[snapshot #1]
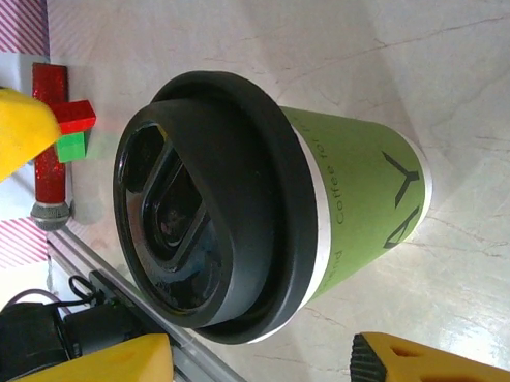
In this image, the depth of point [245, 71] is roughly 28.2 centimeters.
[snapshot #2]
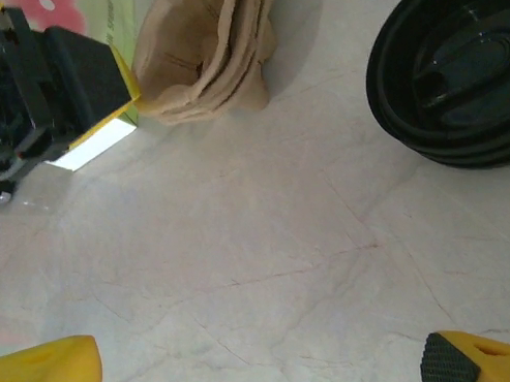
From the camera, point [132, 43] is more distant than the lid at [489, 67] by 25.1 centimeters.
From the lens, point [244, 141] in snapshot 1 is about 10.6 centimeters away.
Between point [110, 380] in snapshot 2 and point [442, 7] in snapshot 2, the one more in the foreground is point [442, 7] in snapshot 2.
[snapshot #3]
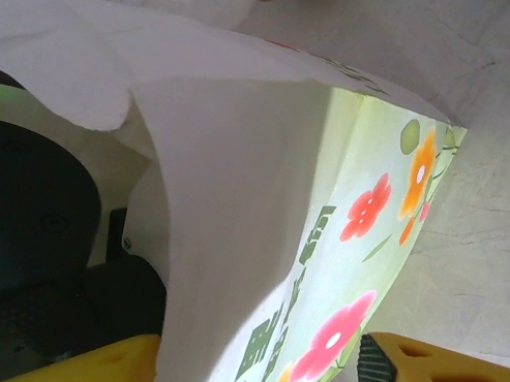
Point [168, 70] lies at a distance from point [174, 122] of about 1.4 centimeters.
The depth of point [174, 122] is 7.7 centimeters.
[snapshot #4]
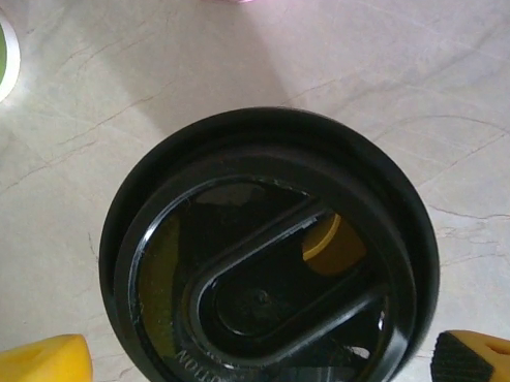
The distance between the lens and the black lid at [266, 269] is 9.3 centimeters.
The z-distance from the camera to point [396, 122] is 20.1 centimeters.
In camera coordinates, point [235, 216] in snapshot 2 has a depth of 28.2 centimeters.
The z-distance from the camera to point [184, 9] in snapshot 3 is 42.5 centimeters.
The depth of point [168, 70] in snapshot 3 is 8.4 centimeters.
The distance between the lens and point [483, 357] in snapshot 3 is 26.1 centimeters.
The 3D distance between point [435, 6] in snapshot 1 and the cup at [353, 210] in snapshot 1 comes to 12.0 centimeters.
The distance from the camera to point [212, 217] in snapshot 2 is 29.6 centimeters.
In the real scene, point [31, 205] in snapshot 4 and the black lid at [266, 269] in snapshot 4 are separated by 18.5 centimeters, point to point.
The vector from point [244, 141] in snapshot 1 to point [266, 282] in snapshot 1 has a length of 3.8 centimeters.
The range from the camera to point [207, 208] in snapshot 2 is 30.1 centimeters.
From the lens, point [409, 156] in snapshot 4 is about 20.3 centimeters away.
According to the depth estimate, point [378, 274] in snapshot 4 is 8.8 centimeters from the camera.
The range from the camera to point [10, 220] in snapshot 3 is 8.9 centimeters.
